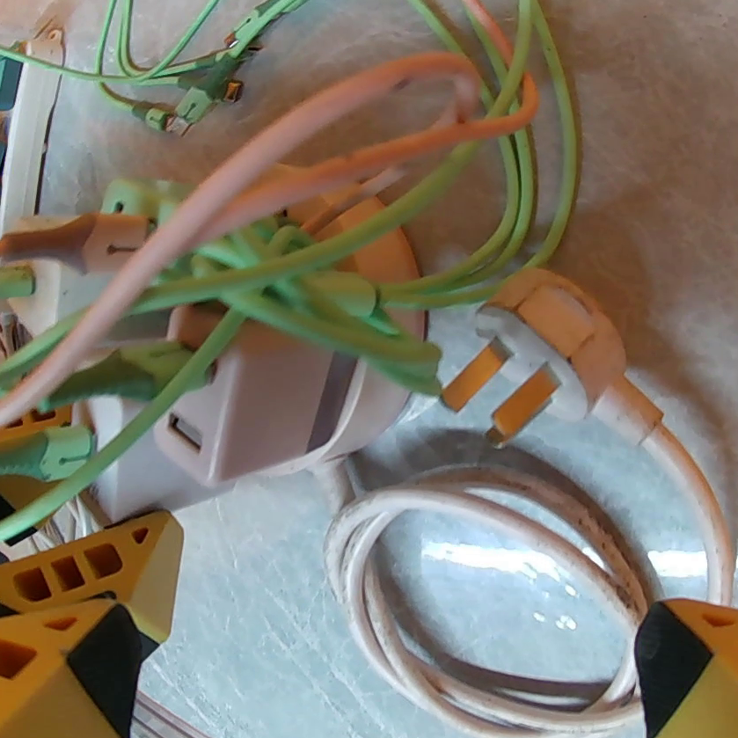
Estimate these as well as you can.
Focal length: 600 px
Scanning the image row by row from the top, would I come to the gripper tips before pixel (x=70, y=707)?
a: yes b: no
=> a
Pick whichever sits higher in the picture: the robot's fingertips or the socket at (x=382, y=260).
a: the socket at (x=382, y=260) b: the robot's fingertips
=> a
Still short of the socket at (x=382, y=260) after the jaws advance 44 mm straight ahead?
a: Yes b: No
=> a
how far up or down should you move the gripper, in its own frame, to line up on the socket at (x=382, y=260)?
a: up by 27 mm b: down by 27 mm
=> a
